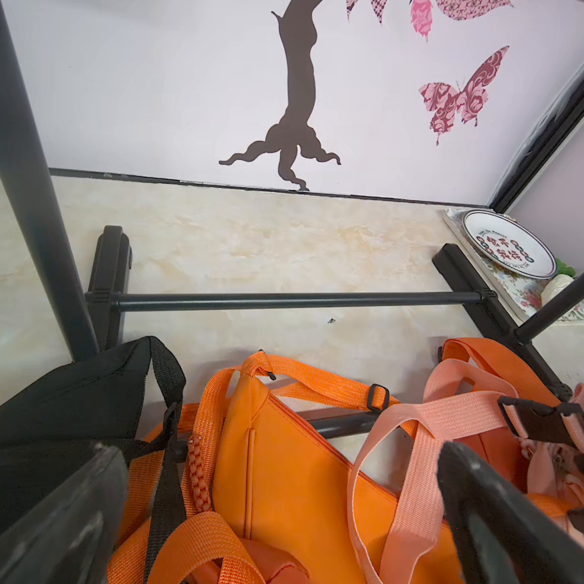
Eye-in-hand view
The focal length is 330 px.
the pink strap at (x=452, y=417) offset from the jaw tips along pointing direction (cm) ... 17.8
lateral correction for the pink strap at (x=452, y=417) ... right
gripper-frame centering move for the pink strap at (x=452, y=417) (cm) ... right by 17.8 and down by 17.9
